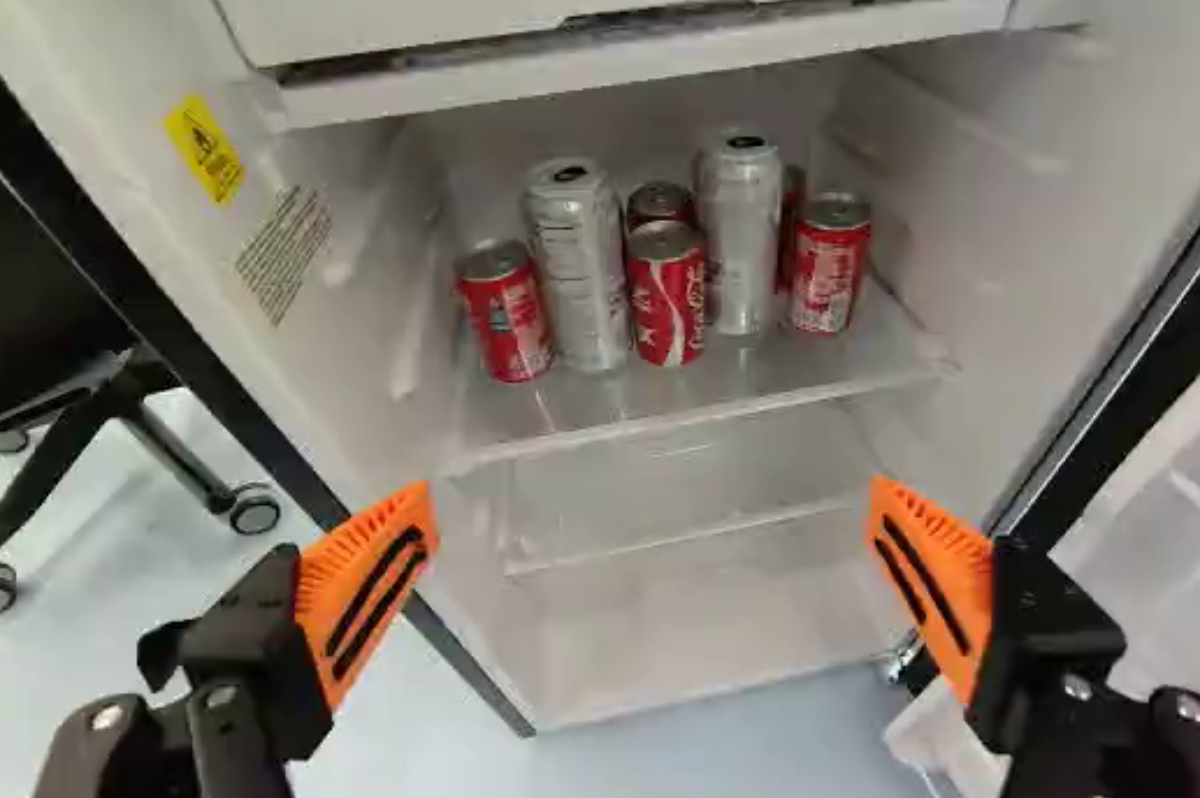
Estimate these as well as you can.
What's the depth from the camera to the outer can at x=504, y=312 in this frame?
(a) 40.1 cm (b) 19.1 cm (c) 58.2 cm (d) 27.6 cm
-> (a) 40.1 cm
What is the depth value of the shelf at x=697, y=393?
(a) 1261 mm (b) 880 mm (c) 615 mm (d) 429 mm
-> (d) 429 mm
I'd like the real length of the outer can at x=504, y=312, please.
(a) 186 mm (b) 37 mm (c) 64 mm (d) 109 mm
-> (d) 109 mm
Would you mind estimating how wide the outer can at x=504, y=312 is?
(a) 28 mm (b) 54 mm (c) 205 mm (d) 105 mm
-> (b) 54 mm
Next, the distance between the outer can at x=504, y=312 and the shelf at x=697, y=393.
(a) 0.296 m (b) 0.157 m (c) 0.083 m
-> (b) 0.157 m
